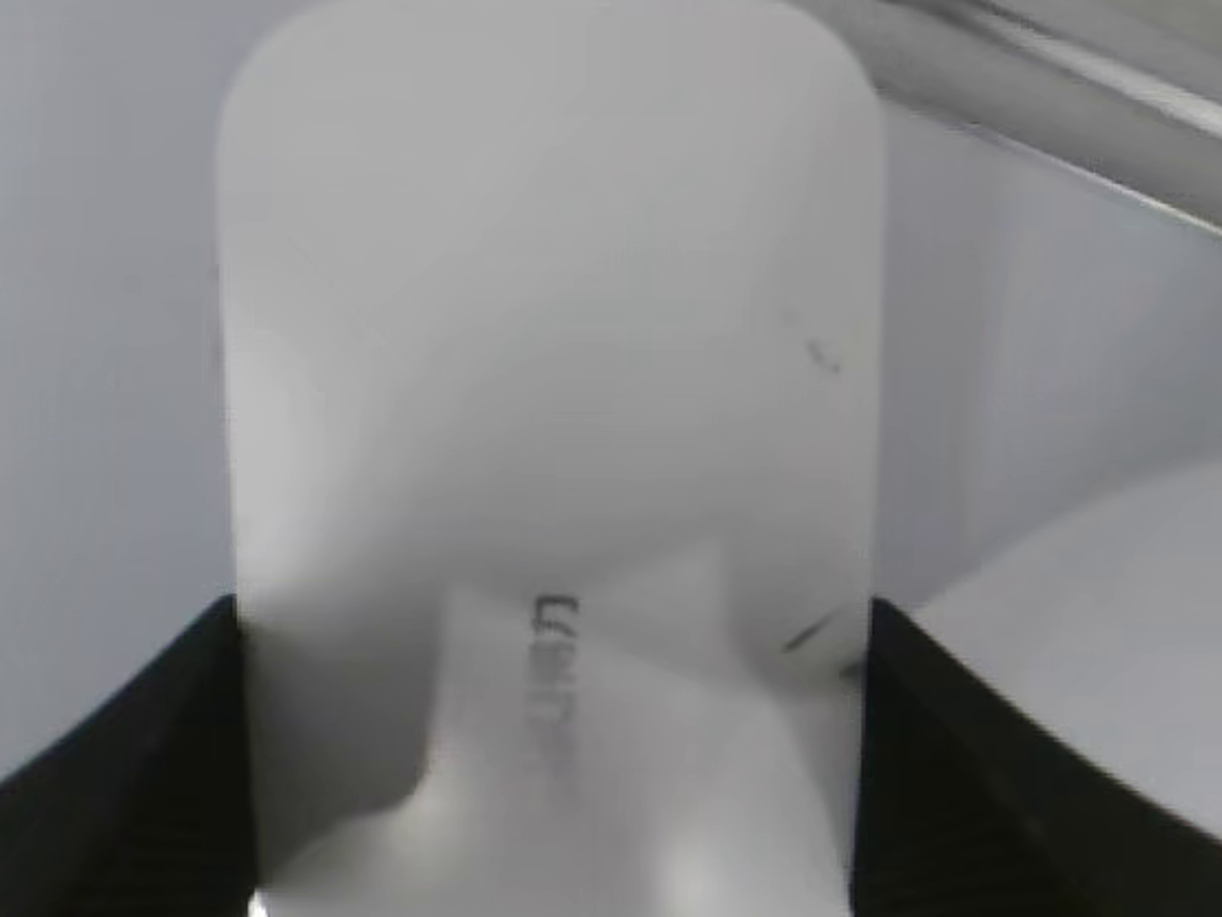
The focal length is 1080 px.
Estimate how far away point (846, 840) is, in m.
0.11
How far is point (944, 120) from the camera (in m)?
0.12
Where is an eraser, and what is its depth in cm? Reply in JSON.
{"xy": [545, 455], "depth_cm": 10.0}
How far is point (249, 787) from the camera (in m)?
0.10
